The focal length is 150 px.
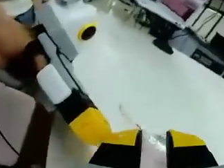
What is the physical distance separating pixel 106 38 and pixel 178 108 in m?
0.27

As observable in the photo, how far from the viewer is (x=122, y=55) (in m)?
0.37

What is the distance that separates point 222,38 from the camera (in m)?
2.71

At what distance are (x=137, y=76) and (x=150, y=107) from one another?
0.294 feet

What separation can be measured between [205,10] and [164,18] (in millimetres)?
4733

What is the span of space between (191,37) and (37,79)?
2.52m

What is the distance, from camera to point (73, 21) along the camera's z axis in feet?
0.46

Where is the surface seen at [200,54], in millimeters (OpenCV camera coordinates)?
(1454, -473, 2056)

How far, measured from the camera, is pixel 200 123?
0.971 feet

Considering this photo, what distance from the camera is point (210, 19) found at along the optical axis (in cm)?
347.9

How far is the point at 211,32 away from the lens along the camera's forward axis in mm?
3430

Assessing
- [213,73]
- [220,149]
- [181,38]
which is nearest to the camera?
[220,149]

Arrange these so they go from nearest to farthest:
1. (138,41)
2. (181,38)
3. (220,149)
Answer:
(220,149) → (138,41) → (181,38)

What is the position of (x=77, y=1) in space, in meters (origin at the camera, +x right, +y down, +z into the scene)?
(-0.046, -0.092, 0.149)

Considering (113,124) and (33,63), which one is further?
(113,124)

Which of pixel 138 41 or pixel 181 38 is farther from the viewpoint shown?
pixel 181 38

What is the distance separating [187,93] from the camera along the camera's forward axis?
384 mm

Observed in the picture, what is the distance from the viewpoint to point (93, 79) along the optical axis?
0.26 m

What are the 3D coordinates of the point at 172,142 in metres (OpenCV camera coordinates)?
(0.037, 0.039, 0.085)

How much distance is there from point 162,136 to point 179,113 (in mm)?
101

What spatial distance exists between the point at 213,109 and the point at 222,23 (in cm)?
433.0

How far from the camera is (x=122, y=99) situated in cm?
25.4

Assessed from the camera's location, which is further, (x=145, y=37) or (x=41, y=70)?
(x=145, y=37)
